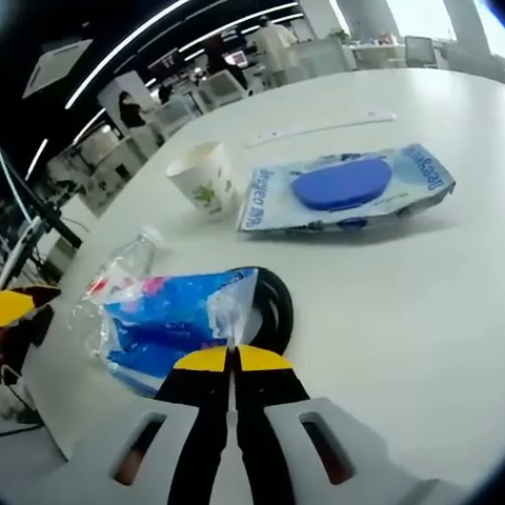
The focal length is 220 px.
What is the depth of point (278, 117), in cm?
45.2
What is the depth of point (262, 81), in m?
2.17
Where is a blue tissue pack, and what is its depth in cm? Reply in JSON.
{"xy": [379, 188], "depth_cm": 15.9}
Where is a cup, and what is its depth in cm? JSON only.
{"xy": [201, 173], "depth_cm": 22.4}
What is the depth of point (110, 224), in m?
0.49
